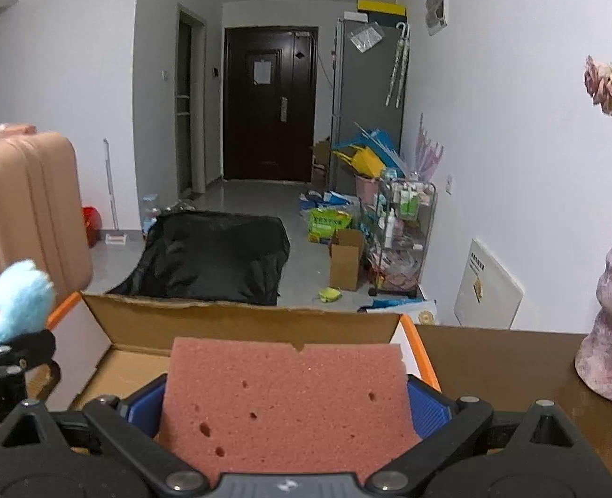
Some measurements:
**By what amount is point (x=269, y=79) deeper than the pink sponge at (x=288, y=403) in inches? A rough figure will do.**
159

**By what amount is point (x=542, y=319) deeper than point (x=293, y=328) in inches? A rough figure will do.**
18

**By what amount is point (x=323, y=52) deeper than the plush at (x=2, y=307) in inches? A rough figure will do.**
152

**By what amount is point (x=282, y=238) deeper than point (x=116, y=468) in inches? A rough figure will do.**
40

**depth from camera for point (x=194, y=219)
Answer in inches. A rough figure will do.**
45

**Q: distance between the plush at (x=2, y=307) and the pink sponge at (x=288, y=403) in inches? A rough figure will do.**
6

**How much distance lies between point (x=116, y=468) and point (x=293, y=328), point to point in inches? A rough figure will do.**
11

